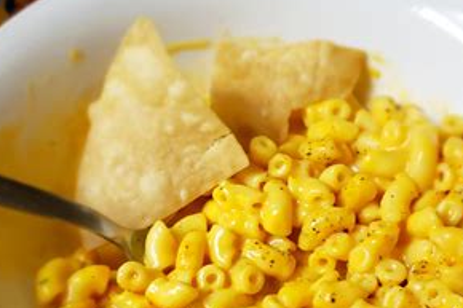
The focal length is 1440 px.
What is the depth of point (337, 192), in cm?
49.7
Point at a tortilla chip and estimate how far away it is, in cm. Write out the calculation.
Pixel: (150, 138)
Edge pixels: (150, 21), (150, 222)
Size in pixels = 222 − 21 = 201 px
Actual size ≈ 7.0 cm
Distance from the camera = focal length × actual size ÷ size in pixels = 1440 × 7.0 ÷ 201 = 50.1 cm
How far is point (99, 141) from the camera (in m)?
0.51
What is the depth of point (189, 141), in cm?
49.8
